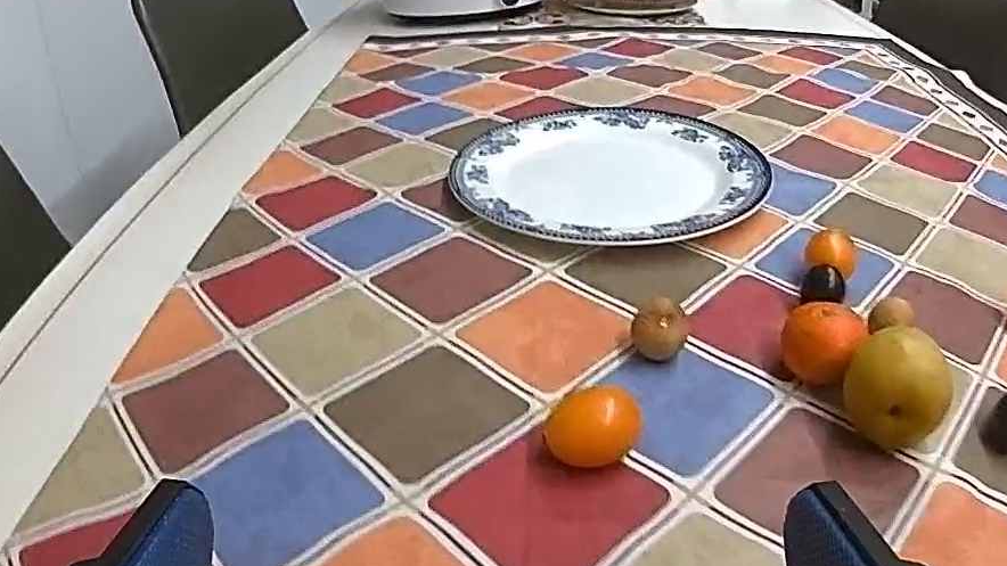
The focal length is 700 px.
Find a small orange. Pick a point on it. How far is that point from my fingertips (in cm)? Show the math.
Where the fingertips would meet: at (497, 471), depth ≈ 13.1 cm
Small orange: at (591, 427), depth ≈ 25.6 cm
Forward = object depth - fingertip depth = 25.6 - 13.1 = 12.5 cm
Right of the fingertips ≈ 3.5 cm
Down from the fingertips ≈ 1.7 cm
Distance = √(forward² + right² + down²) = √(12.5² + 3.5² + 1.7²) = 13.1 cm
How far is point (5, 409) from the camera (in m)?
0.310
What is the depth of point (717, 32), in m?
0.843
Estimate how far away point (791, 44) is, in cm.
79.6
